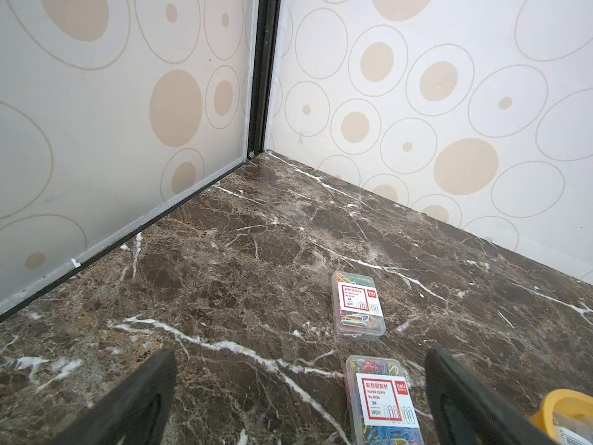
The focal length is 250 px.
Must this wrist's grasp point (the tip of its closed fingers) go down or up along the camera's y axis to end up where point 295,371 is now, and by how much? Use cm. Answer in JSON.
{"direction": "down", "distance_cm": 8.0}

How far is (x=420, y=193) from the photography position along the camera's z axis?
52.9 cm

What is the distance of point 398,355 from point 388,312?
0.049 meters

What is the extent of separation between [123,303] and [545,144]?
0.646m

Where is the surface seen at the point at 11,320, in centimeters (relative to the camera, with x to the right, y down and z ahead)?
(-24.5, 7.9, 21.5)

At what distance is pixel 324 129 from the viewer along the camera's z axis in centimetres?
54.6

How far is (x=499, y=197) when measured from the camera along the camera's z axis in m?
0.476

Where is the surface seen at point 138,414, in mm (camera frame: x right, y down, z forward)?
(-47, 53, 74)

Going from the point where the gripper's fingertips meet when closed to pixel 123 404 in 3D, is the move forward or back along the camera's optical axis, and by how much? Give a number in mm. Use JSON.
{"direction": "back", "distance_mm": 27}

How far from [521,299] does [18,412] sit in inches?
22.50

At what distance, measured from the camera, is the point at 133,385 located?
0.244 feet

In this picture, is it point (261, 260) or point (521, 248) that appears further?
point (521, 248)

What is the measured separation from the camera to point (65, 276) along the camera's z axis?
30.3cm

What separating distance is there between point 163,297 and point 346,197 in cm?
35.0

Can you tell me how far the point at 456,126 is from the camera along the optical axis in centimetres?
45.2

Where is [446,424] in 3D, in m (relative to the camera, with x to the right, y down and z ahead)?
(0.049, 0.062, 0.081)

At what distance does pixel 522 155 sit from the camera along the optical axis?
0.435 metres

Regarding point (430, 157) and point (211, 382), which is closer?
point (211, 382)

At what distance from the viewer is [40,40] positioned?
0.218 metres

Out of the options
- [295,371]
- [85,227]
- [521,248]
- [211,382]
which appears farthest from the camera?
[521,248]

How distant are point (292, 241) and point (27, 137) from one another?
0.295m

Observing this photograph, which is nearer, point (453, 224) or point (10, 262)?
point (10, 262)

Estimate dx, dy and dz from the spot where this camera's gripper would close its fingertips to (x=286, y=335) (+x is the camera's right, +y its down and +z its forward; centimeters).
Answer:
(-1.1, 5.8, 16.0)

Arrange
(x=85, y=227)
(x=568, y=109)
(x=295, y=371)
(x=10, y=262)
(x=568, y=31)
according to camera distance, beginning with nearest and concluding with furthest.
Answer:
(x=295, y=371) → (x=10, y=262) → (x=85, y=227) → (x=568, y=31) → (x=568, y=109)

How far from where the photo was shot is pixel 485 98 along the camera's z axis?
418 millimetres

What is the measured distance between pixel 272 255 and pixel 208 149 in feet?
0.879

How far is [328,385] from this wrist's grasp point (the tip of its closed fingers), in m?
0.164
